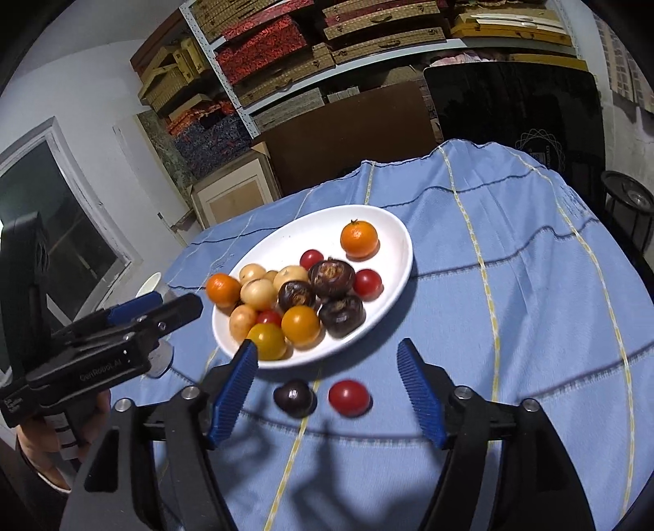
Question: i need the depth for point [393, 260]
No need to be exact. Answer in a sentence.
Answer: From the viewpoint of this photo, point [393, 260] is 27cm away.

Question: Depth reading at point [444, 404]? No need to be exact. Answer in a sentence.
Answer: Along the camera's viewing axis, point [444, 404] is 7cm out.

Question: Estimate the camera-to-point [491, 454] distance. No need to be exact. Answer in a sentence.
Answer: Relative to the camera, point [491, 454] sits at a depth of 11cm.

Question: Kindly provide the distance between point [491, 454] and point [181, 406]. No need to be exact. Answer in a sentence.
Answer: Between point [491, 454] and point [181, 406], the distance is 18cm.

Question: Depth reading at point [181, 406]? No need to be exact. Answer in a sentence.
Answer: Point [181, 406] appears at a camera distance of 6cm.

